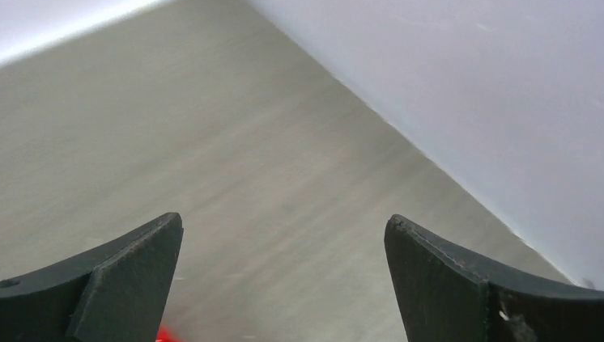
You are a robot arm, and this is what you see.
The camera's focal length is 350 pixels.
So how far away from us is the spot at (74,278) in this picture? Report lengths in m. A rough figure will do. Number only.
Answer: 0.08
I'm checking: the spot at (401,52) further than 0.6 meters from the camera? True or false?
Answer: False.
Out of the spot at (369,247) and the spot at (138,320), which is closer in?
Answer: spot at (138,320)
